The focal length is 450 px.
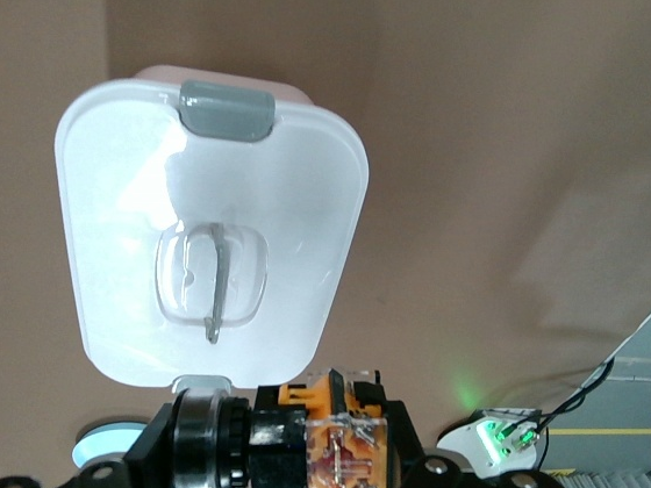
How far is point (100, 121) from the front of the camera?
0.992 feet

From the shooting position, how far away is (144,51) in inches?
16.66

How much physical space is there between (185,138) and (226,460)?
247 mm

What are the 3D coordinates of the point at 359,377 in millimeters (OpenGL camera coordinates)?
(11, -44, -147)

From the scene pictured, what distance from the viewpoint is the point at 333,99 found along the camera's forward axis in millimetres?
482

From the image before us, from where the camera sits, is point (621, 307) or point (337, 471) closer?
point (337, 471)

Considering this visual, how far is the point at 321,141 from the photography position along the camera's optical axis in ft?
1.112

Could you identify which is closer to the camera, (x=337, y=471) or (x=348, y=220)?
(x=337, y=471)

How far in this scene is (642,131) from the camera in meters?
0.569

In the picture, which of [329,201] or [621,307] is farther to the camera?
[621,307]

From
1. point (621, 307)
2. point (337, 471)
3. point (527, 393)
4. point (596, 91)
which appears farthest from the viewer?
point (527, 393)

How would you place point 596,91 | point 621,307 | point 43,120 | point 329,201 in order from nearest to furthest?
point 329,201 → point 43,120 → point 596,91 → point 621,307

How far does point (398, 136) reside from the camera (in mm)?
520

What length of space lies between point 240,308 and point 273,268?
5.8cm

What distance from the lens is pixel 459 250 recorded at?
642 mm

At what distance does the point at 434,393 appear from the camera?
856mm

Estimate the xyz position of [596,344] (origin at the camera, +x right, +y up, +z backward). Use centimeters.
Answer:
(50.6, -18.8, -84.3)

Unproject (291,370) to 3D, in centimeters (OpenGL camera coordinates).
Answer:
(-3.8, -14.1, -49.8)

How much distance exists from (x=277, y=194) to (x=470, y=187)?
314 millimetres

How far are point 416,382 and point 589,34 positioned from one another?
596 millimetres

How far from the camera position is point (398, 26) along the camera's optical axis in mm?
448

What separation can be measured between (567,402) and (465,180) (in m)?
0.627

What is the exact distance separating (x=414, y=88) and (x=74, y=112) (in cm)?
33.5
